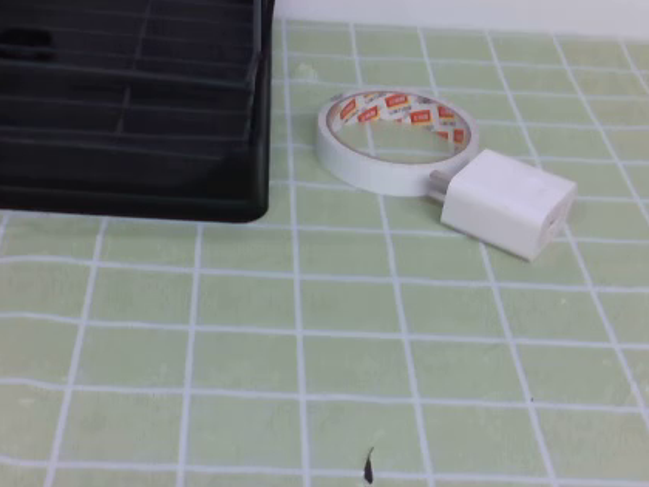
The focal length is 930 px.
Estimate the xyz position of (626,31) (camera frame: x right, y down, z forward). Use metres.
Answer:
(0.221, -0.155, 0.721)

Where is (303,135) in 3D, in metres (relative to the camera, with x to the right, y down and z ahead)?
(-0.013, -0.064, 0.562)

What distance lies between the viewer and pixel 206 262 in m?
0.457

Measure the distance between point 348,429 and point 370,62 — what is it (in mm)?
332

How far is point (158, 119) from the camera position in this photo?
0.535 metres

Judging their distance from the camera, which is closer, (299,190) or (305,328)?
(305,328)

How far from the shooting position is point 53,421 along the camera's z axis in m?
0.367

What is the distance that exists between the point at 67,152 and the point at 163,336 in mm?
119

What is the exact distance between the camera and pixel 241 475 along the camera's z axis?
35.7 centimetres

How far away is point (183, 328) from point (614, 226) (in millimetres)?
246

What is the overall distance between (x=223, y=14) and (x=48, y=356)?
1.128 feet

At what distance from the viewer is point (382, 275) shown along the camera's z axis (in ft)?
1.522

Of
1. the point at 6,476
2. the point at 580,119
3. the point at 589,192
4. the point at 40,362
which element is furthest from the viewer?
the point at 580,119

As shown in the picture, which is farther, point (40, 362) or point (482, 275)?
point (482, 275)

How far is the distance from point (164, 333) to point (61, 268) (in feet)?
0.218

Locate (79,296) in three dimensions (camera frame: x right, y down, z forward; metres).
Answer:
(-0.113, 0.024, 0.427)

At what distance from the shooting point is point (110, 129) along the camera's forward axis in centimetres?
52.3

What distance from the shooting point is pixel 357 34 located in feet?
2.223

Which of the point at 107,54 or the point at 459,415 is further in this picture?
the point at 107,54

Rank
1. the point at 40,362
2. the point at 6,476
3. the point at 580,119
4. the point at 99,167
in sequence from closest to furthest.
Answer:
the point at 6,476
the point at 40,362
the point at 99,167
the point at 580,119

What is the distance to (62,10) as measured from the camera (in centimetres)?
64.3

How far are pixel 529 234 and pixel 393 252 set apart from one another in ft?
0.223

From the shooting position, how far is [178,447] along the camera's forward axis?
1.194 ft
